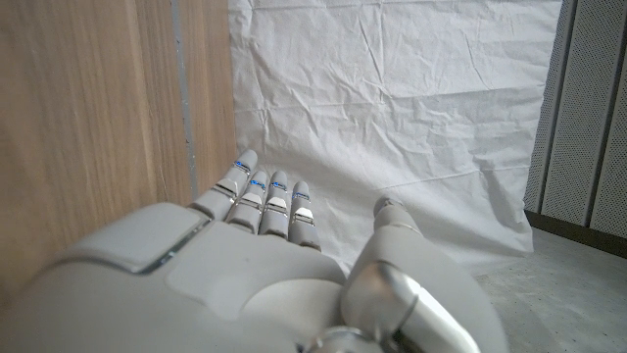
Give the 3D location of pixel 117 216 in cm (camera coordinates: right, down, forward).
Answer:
(-13.9, 2.3, 15.7)

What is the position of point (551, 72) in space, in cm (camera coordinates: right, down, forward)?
(127.6, -53.4, 114.7)

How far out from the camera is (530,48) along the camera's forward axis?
57.1 centimetres

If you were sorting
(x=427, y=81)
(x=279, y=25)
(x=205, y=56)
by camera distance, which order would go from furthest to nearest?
(x=427, y=81) → (x=279, y=25) → (x=205, y=56)

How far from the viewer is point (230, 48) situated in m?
0.488

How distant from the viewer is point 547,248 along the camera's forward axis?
1.038m

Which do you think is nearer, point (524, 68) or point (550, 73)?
point (524, 68)

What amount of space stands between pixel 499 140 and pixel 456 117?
162 millimetres

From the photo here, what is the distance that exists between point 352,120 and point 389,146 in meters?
0.122

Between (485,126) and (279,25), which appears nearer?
(279,25)

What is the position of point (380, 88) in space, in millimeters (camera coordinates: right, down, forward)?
(176, -212, 537)

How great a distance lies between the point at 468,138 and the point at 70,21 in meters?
0.758

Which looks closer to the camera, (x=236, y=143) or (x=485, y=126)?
(x=236, y=143)

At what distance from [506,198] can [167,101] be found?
33.69 inches

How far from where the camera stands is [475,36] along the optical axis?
547 mm

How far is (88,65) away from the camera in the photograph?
136mm

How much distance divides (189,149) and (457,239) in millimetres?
735

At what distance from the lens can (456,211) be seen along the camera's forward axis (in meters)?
0.634

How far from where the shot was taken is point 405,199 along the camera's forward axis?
0.595m

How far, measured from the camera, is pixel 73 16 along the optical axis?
127mm

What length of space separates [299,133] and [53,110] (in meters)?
0.431

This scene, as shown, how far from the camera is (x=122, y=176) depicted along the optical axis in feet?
0.534

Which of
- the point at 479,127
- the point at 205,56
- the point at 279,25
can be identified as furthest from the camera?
the point at 479,127
